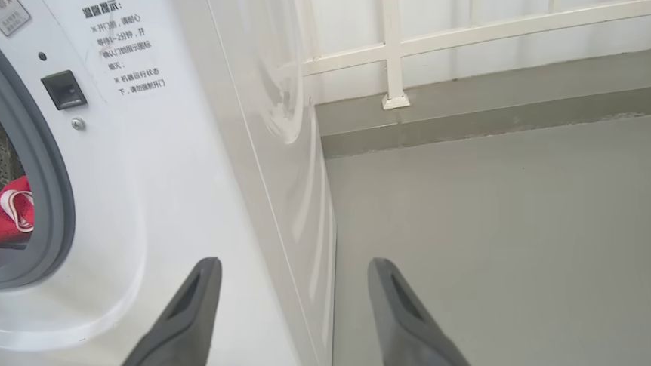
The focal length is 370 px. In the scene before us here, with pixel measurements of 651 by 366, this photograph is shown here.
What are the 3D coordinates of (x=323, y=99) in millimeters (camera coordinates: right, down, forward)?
(-9, -218, 989)

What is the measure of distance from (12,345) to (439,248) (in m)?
0.61

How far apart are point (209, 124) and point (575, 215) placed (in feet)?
2.22

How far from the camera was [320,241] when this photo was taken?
1.656ft

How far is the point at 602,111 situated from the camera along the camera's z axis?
0.88 metres

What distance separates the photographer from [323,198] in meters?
0.59

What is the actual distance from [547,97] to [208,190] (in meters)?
0.90

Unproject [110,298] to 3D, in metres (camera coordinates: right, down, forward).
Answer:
(-0.195, 0.105, 0.309)

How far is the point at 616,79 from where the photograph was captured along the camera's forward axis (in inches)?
35.63

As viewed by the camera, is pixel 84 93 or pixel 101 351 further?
pixel 101 351

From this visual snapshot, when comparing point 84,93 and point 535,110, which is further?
point 535,110

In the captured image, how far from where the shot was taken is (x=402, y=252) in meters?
0.66

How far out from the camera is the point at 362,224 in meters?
0.73

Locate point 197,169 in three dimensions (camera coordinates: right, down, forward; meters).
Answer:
(-0.076, -0.008, 0.212)

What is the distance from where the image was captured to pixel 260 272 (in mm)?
257

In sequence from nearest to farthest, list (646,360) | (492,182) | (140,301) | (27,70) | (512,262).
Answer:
1. (27,70)
2. (140,301)
3. (646,360)
4. (512,262)
5. (492,182)

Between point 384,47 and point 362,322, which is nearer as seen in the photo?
point 362,322

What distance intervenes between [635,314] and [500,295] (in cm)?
15.7

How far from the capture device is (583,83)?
3.009ft

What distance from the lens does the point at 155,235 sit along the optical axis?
24.4 centimetres

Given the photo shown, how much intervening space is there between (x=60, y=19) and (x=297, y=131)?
0.897 ft

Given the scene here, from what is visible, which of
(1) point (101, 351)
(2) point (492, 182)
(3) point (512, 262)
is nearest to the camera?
(1) point (101, 351)

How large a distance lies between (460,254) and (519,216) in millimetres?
143
